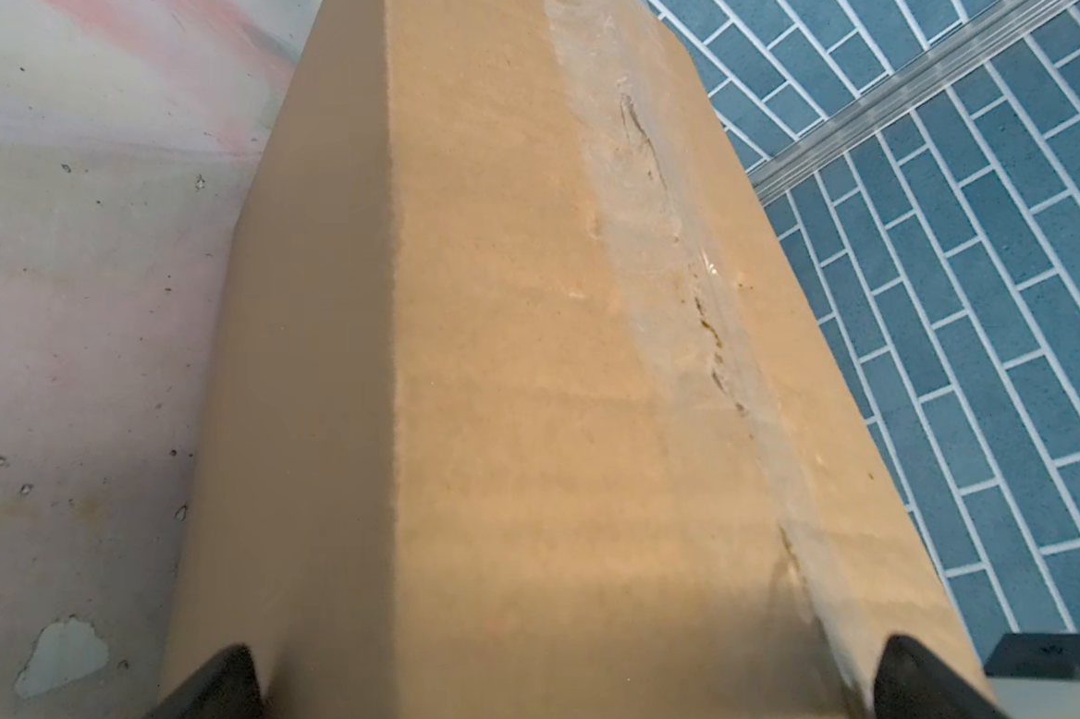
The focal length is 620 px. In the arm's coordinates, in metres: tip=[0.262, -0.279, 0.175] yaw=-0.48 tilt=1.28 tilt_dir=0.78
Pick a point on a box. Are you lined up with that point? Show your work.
Box: pixel (558, 554)
Going straight down, the gripper lands at: (555, 669)
Gap right in the picture ≈ -0.014 m
Gap up in the picture ≈ 0.008 m
Picture right, in the arm's axes = (cos(yaw), sin(yaw)) = (cos(-0.48), sin(-0.48)) = (0.887, -0.462)
Picture up, in the arm's axes = (-sin(yaw), cos(yaw)) = (0.462, 0.887)
Move = gap right · picture right + gap up · picture up = -0.014 · (0.887, -0.462) + 0.008 · (0.462, 0.887) = (-0.009, 0.014) m
Target = tip + move = (0.262, -0.279) + (-0.009, 0.014) = (0.253, -0.265) m
Distance to move = √((-0.009)² + 0.014²) = 0.017 m
Lined up (within 0.02 m)? 0.017 < 0.02, so yes
